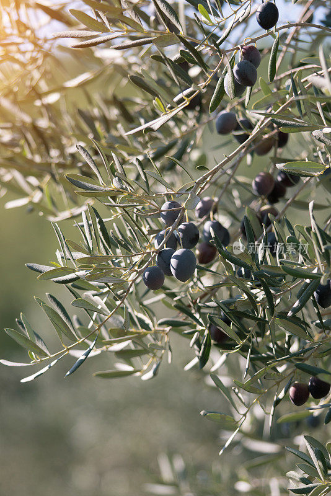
Question: Between pixel 82,266 and pixel 295,390, which is further from where the shot was taken?
Answer: pixel 295,390

Question: Work out how far the olive cluster located at 186,242 is from the camera's viewpoint. Answer in centimeters. Digits only.
Answer: 47.4

Question: What's the z-distance of the dark purple olive located at 183,264 from the camera? Answer in centimeters. Digits only.
Answer: 44.9

Question: Depth reading at pixel 265,277? Answer in centimeters. Digits only.
Answer: 45.8

Question: Determine whether pixel 320,385 is located at a distance greater than 21 centimeters from the camera. Answer yes or no.
Answer: yes

